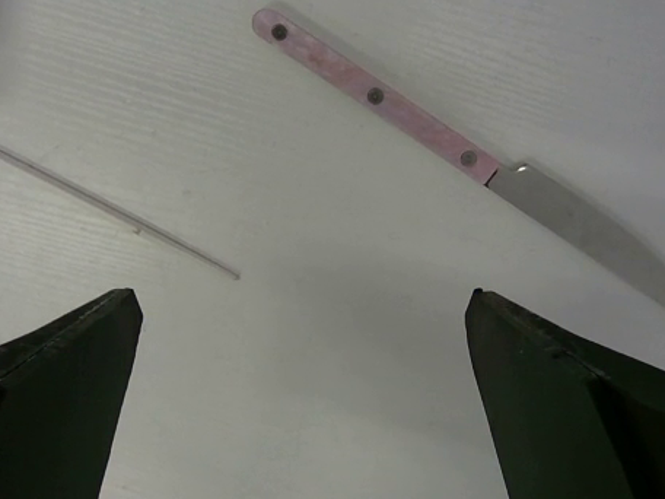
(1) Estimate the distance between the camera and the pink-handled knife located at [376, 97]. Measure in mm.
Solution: 234 mm
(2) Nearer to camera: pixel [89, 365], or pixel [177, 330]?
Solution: pixel [89, 365]
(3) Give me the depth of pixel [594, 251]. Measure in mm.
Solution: 255 mm
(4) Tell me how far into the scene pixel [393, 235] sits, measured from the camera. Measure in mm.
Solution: 257 mm
